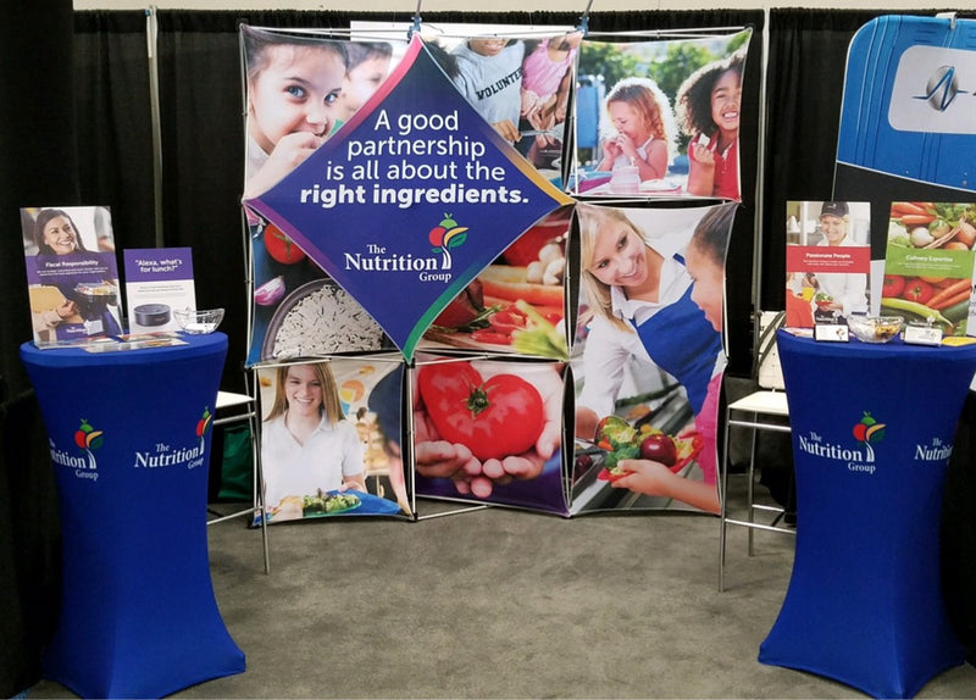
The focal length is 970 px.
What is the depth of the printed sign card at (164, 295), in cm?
278.7
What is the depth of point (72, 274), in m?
2.629
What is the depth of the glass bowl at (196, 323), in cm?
280.5
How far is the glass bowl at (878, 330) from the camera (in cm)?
257.4
